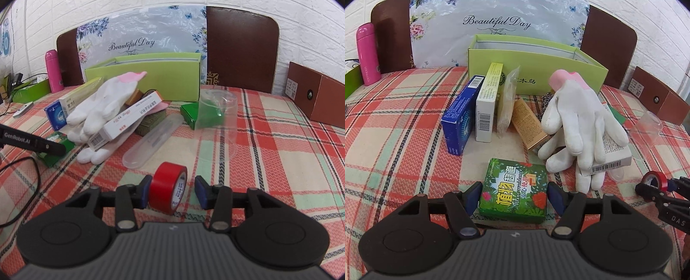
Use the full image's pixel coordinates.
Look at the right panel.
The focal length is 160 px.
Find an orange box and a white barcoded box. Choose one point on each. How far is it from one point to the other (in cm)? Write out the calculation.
Orange box: pixel (528, 123), depth ≈ 20.4 cm
White barcoded box: pixel (616, 157), depth ≈ 15.5 cm
Difference across the image ≈ 10.7 cm
Depth difference = 20.4 - 15.5 = 4.9 cm
Distance = √(difference across the image² + depth difference²) = √(10.7² + 4.9²) = 11.8 cm
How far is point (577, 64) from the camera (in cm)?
25.9
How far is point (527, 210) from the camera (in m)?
0.127
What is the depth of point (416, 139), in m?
0.194
